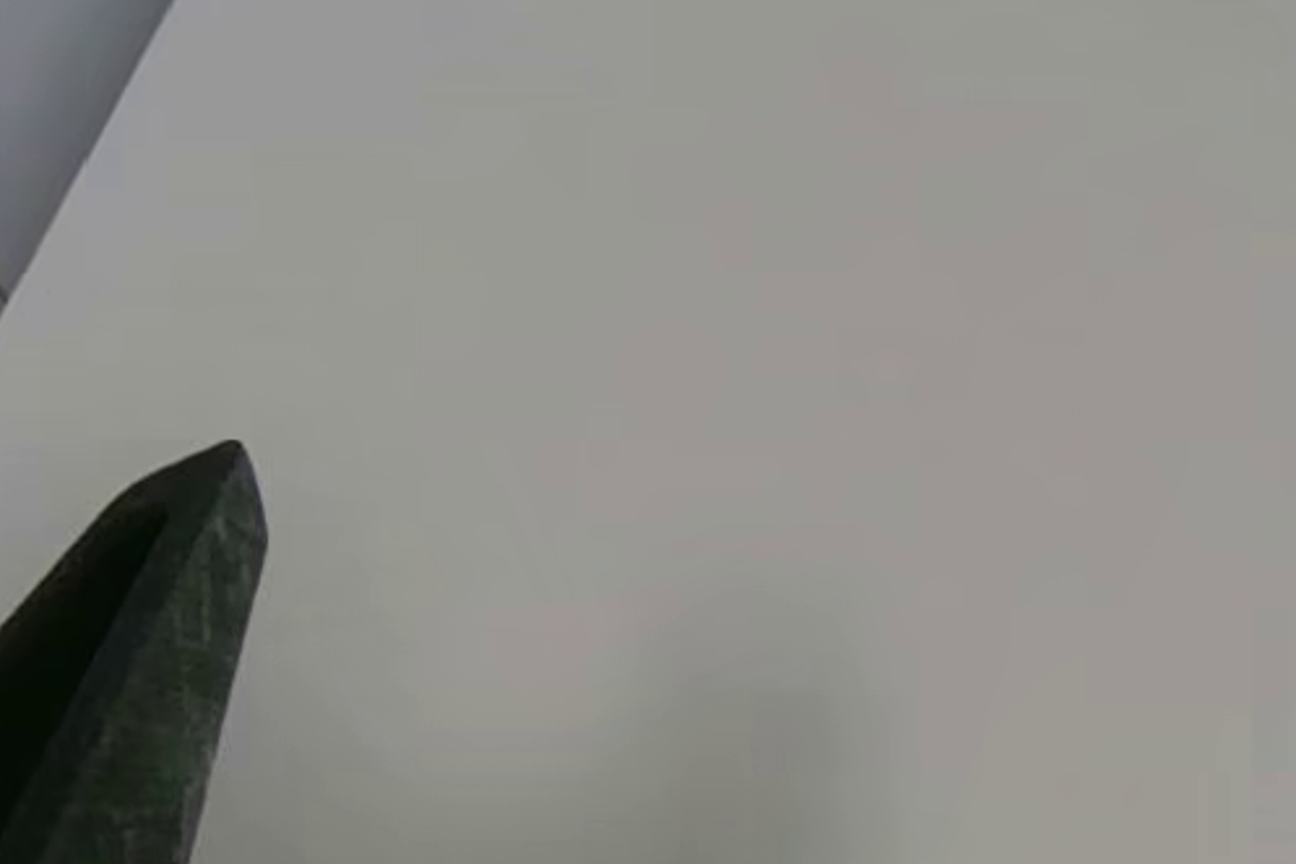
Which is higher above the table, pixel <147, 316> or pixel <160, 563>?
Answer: Pixel <160, 563>.
